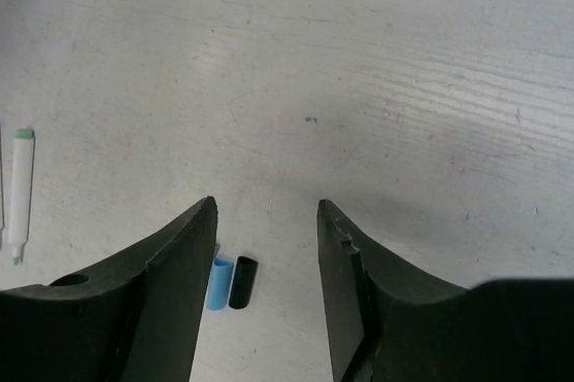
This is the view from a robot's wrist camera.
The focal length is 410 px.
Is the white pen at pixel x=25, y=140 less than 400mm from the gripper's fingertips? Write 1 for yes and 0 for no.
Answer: 1
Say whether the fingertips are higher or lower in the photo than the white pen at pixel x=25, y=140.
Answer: lower
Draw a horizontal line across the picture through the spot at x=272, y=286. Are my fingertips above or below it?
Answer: above
